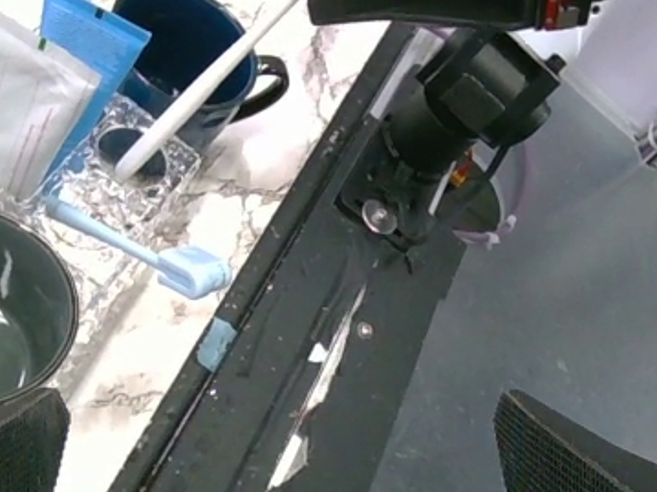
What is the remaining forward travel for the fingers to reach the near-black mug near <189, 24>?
Roughly 34.4 cm ahead of the tips.
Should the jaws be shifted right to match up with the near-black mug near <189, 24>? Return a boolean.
false
